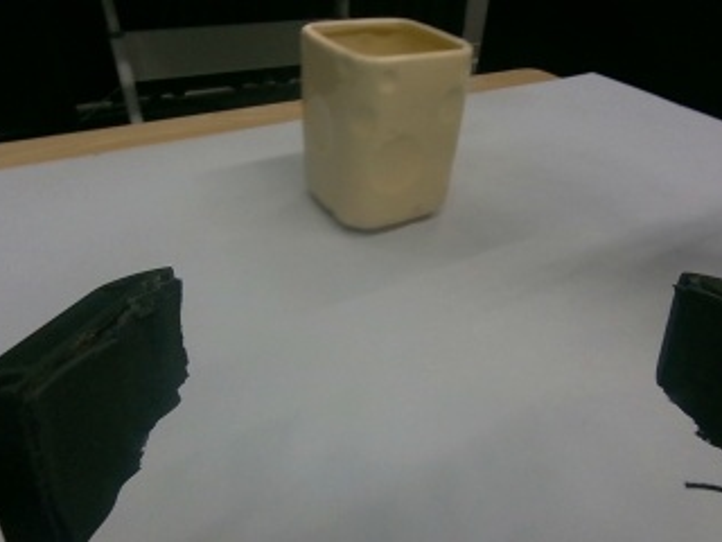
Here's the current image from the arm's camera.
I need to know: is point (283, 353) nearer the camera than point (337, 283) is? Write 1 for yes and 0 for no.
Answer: 1
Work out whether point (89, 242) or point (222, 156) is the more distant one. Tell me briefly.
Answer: Of point (89, 242) and point (222, 156), the more distant from the viewpoint is point (222, 156).
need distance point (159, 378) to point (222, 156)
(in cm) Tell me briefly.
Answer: The direct distance between point (159, 378) and point (222, 156) works out to 34 cm.
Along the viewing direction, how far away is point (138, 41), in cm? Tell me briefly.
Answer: Along the camera's viewing axis, point (138, 41) is 149 cm out.
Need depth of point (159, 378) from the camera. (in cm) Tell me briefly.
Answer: From where the picture was taken, point (159, 378) is about 8 cm away.
